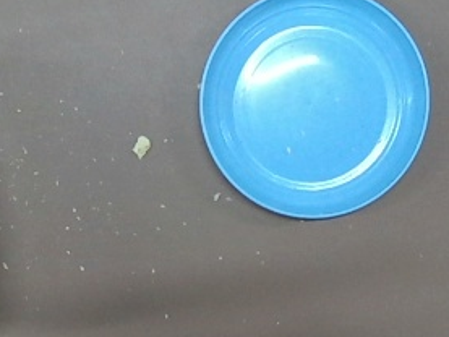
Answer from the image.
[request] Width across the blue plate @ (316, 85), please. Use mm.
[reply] My estimate is 199 mm.
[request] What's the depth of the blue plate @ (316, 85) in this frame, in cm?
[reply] The camera is 55.3 cm from the blue plate @ (316, 85).
